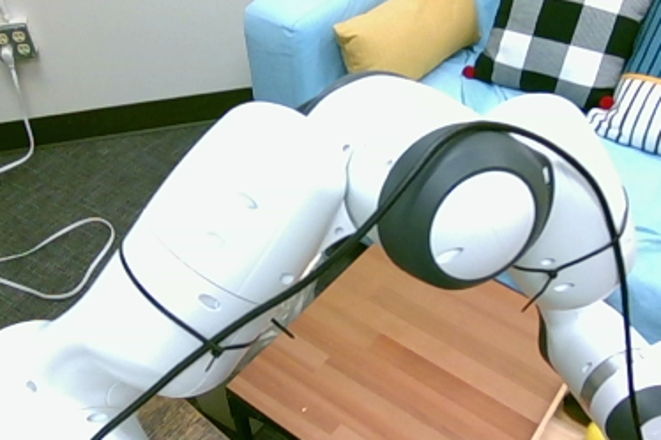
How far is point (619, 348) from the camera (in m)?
0.706
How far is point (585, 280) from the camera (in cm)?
52.4
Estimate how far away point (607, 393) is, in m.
0.689
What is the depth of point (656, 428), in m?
0.668
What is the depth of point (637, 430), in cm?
67.0
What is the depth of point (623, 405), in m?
0.671
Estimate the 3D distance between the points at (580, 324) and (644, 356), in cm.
7.3
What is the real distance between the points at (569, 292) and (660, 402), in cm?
20.6
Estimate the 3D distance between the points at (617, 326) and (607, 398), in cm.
8.7
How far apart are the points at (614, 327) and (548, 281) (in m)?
0.240
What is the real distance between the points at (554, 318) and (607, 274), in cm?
21.3
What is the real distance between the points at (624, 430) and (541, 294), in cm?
21.5
